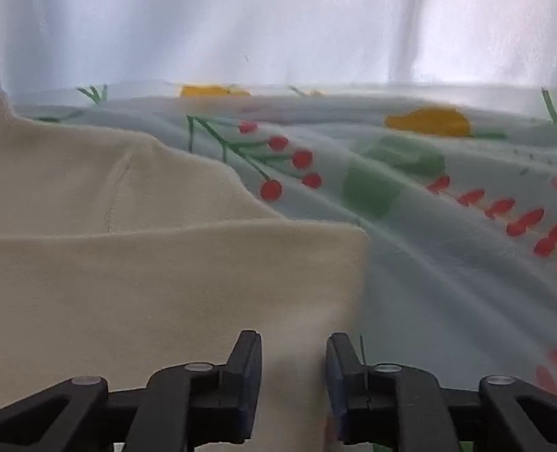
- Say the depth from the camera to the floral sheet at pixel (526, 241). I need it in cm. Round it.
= 23
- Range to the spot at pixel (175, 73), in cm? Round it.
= 40
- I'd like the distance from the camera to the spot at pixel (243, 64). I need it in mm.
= 392
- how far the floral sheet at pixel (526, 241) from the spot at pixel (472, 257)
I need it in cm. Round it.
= 3
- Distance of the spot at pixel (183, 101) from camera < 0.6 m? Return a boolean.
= True
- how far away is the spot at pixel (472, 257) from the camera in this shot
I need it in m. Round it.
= 0.23
